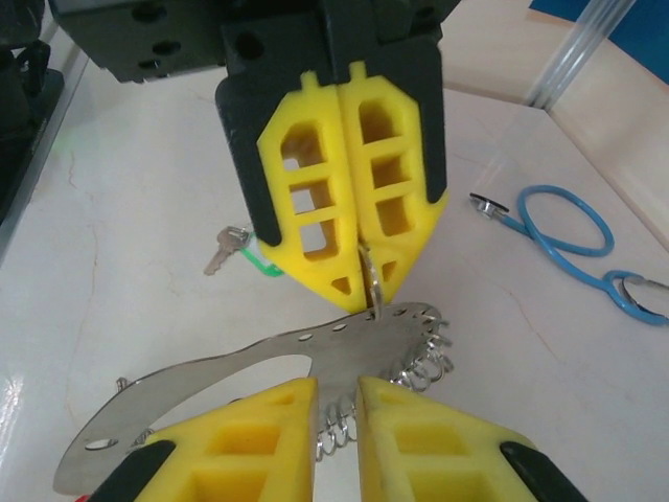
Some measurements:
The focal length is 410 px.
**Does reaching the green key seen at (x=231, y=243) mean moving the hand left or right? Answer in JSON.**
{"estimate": "left"}

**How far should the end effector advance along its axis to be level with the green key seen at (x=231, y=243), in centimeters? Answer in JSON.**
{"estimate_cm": 22.8}

